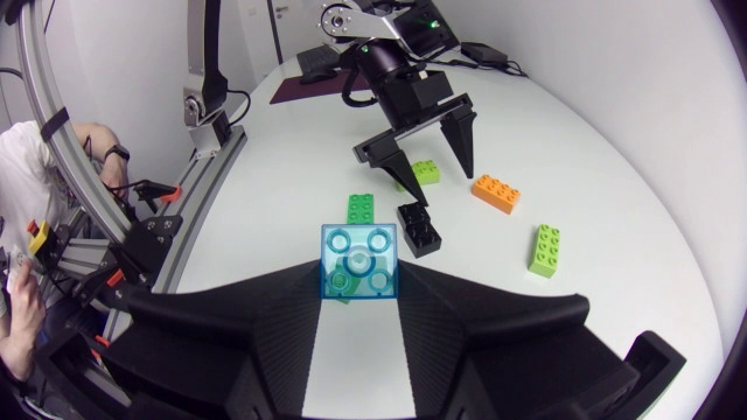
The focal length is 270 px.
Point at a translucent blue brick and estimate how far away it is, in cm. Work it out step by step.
Location: (358, 245)
Edges: (358, 225), (358, 298)
Size in the image = 298 - 225 = 73 px
True size ≈ 3.0 cm
Distance from the camera = focal length × true size / size in the image = 270 × 3.0 / 73 = 11.1 cm
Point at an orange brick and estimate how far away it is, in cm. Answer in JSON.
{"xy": [494, 191], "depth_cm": 32.8}
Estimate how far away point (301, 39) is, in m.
2.371
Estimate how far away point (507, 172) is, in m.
0.385
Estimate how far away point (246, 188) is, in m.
0.411
